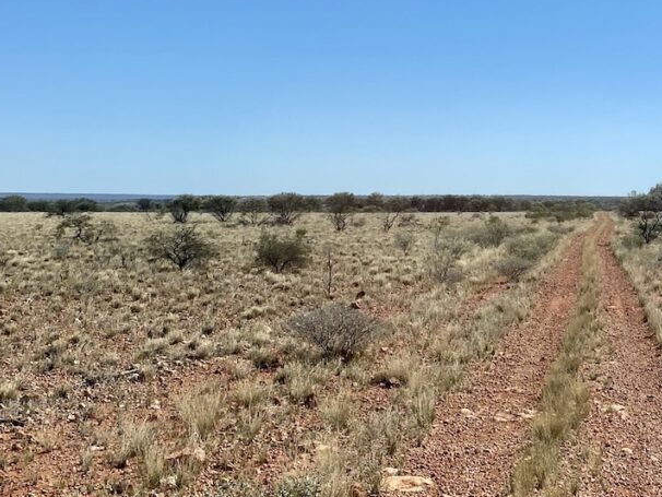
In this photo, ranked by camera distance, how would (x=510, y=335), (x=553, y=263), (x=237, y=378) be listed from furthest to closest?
(x=553, y=263)
(x=510, y=335)
(x=237, y=378)

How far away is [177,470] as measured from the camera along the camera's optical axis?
767cm

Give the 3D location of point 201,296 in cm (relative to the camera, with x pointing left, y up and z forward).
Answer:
(390, -143, 1941)

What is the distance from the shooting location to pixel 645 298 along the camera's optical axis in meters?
18.5

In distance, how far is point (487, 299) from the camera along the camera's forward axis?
19.1 meters

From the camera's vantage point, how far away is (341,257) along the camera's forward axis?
29.4m

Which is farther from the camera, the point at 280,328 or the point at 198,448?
the point at 280,328

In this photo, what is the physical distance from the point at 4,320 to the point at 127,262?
995cm

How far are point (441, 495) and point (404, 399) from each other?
3.17m

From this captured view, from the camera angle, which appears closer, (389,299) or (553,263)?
(389,299)

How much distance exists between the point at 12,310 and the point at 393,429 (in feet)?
40.0

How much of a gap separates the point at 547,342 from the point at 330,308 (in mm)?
5103

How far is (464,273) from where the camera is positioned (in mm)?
24245

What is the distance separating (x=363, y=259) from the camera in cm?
2846

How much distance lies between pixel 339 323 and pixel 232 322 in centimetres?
411

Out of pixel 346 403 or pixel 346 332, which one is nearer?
pixel 346 403

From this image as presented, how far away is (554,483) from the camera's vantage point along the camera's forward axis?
6.80 meters

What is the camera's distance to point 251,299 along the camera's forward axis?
61.9 ft

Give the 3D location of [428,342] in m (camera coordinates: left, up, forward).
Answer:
(-2.31, -2.16, 13.87)

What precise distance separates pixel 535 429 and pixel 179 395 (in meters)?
5.83

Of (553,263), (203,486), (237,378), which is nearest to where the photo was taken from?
(203,486)

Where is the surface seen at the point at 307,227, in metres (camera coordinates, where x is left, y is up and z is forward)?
(1.75, 1.77, 49.76)

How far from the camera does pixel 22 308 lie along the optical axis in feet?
56.4
